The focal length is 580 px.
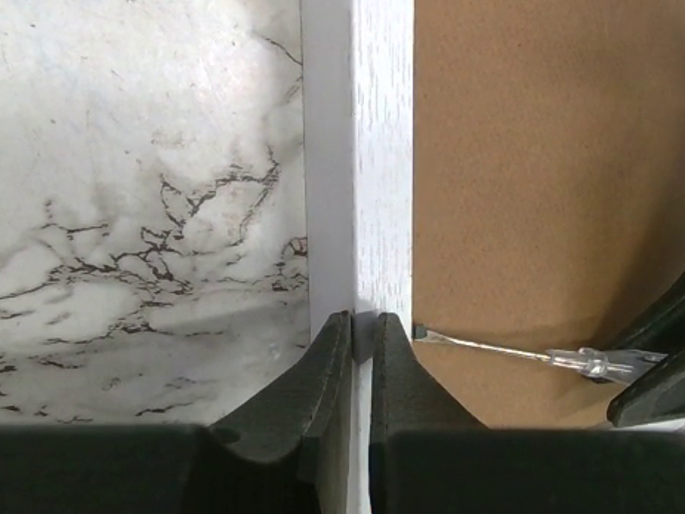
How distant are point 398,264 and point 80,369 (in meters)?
0.08

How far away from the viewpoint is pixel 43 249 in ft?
0.43

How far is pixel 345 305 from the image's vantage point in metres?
0.15

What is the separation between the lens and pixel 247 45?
146 millimetres

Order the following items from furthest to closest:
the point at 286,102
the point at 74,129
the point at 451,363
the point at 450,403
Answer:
1. the point at 451,363
2. the point at 286,102
3. the point at 74,129
4. the point at 450,403

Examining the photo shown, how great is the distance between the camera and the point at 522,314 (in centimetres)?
20.0

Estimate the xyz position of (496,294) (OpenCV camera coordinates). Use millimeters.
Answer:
(52, 13, 193)

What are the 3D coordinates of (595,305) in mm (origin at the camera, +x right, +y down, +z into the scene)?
(98, 19, 216)

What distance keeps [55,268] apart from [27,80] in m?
0.04

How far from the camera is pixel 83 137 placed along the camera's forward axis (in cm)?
13.2

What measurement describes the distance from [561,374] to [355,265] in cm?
11.6

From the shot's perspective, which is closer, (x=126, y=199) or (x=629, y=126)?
(x=126, y=199)

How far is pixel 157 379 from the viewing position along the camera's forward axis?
5.90 inches

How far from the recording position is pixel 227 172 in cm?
14.9

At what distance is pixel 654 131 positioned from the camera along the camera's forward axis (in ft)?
0.70

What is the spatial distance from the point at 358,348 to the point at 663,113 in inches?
6.23

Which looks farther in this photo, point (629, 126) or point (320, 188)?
point (629, 126)

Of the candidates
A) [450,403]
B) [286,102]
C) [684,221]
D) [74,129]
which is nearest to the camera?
[450,403]

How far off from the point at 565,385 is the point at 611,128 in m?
0.10

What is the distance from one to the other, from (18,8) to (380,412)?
108mm

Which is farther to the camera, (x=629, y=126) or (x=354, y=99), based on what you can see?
(x=629, y=126)

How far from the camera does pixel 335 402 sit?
9.8 cm

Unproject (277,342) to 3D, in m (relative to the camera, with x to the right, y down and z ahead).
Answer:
(-0.018, 0.024, 0.166)
